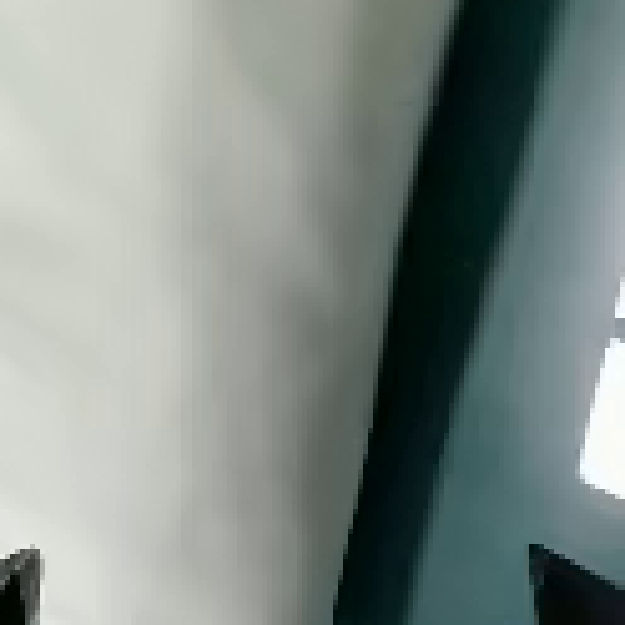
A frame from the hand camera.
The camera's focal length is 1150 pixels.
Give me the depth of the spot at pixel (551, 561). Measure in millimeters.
I'd say 159 mm.
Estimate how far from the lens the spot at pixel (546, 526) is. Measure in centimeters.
That's 21.6 cm.
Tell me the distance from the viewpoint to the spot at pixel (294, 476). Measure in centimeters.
Roughly 22.1 cm.
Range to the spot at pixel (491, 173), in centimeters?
21.0 cm, roughly.
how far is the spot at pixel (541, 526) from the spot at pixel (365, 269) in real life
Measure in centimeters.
I'd say 5.8 cm.
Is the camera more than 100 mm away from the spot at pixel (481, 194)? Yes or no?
yes
